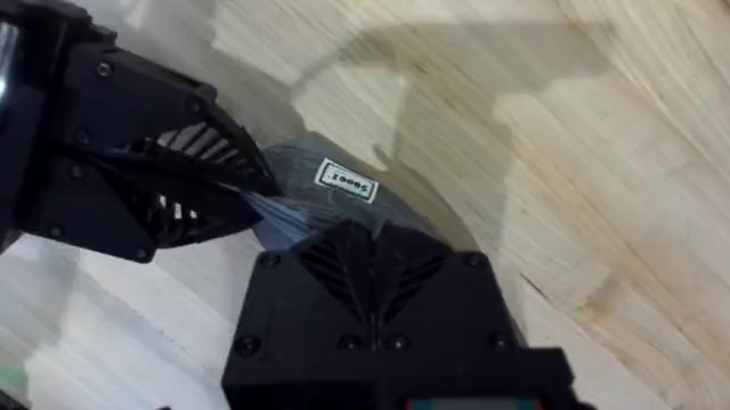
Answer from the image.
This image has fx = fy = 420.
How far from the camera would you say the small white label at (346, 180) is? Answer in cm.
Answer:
Estimated at 24.8 centimeters.
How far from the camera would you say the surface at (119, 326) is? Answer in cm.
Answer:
Estimated at 33.5 centimeters.
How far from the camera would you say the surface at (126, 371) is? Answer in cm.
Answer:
Estimated at 34.6 centimeters.
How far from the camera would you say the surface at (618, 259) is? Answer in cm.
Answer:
Estimated at 29.3 centimeters.
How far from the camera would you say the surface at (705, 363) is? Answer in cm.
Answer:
Estimated at 30.9 centimeters.
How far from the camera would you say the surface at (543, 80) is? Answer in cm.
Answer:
Estimated at 26.6 centimeters.
